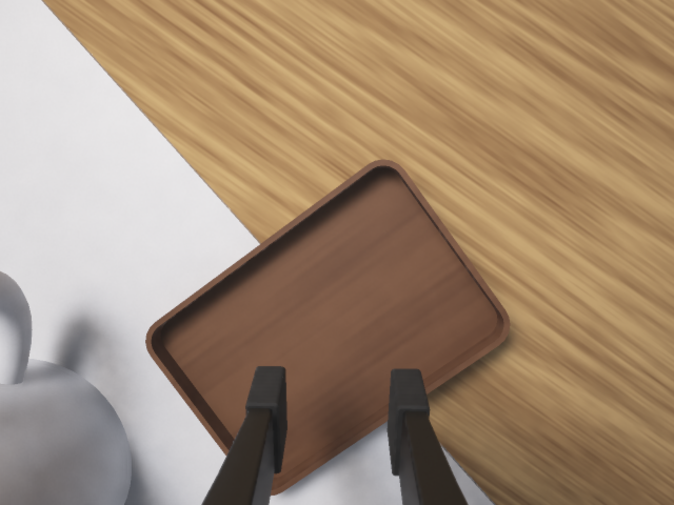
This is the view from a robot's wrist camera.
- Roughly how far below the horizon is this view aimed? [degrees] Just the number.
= 84
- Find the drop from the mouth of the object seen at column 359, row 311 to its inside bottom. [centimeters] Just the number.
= 0.8
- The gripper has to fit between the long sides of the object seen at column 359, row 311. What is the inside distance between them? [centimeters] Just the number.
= 6.7
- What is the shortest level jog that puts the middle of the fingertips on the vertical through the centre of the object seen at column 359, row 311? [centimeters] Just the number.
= 1.0
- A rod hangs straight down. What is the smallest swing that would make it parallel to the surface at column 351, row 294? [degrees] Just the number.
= 90
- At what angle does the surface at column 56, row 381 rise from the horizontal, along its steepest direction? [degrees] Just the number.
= 88
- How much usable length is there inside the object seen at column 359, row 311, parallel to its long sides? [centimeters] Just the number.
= 9.9
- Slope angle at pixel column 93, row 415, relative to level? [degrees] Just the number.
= 88
